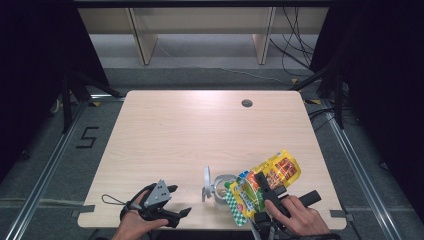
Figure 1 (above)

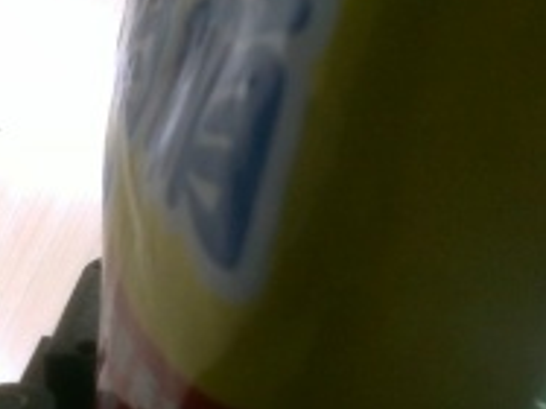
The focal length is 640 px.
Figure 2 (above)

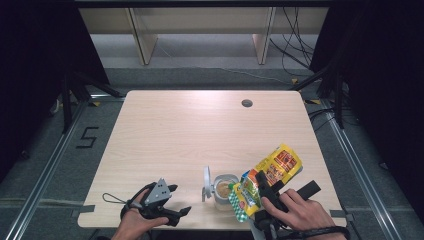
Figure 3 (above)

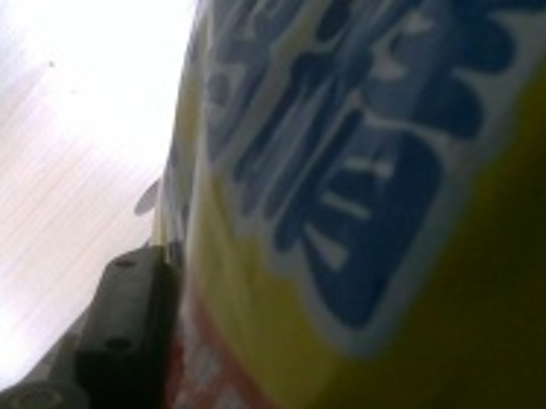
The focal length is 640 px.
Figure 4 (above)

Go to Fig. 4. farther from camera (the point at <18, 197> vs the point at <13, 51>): the point at <18, 197>
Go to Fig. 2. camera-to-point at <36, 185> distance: 29cm
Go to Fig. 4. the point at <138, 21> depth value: 30cm
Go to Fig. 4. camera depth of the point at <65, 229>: 35cm
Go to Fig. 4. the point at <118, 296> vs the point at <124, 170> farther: the point at <124, 170>
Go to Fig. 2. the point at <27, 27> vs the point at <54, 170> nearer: the point at <27, 27>
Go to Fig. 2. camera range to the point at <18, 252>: 29cm
